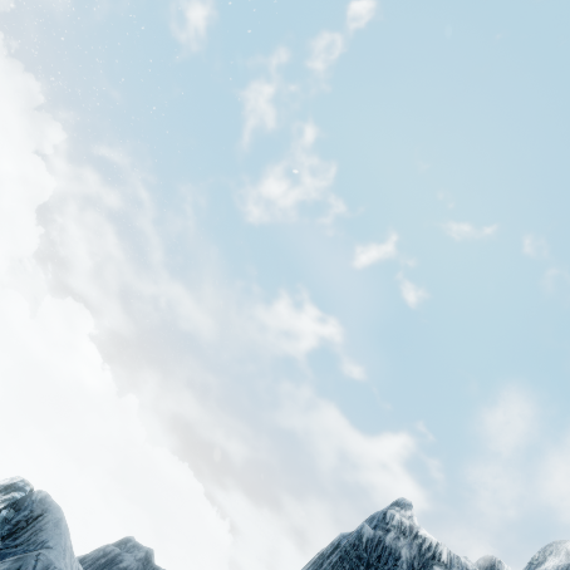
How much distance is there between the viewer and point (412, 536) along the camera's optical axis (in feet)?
73.6

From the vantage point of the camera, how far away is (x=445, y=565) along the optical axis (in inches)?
826

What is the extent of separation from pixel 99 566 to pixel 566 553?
1422 inches

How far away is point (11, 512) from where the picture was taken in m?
6.72

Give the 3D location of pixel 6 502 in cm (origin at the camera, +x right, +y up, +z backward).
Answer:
(-503, -394, -693)

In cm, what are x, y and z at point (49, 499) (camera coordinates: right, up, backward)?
(-465, -423, -760)

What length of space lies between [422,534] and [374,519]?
2689 mm

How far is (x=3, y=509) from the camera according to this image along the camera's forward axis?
21.8 ft

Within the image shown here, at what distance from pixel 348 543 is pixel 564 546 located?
56.9 feet

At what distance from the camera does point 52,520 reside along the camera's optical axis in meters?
7.18

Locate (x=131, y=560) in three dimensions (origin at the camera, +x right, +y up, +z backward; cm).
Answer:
(-1399, -2495, -3505)

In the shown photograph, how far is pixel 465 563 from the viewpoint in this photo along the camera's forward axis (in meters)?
22.2

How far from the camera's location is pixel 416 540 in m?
22.2

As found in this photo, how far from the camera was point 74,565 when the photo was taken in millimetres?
7505

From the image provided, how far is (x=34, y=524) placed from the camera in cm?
688
